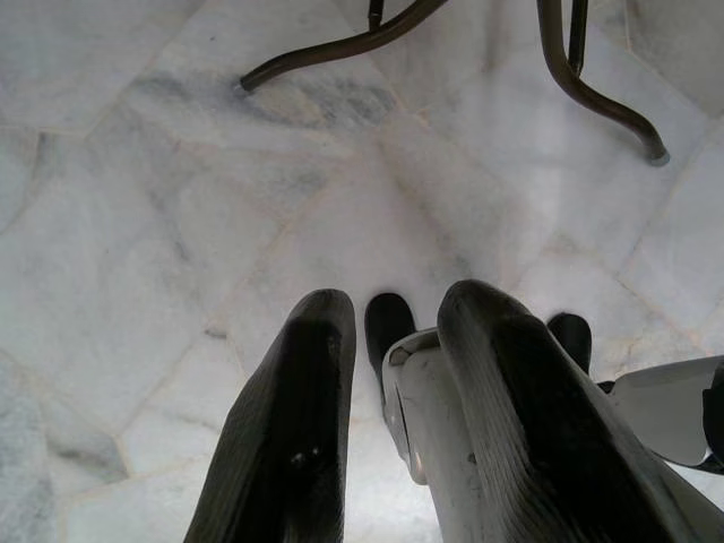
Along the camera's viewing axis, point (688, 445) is 0.359 m out.
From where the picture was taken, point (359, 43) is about 0.552 m away.
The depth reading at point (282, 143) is 0.681 m.
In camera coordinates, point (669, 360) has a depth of 0.680 m.
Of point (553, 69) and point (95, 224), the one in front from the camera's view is point (553, 69).
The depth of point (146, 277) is 0.664 m.
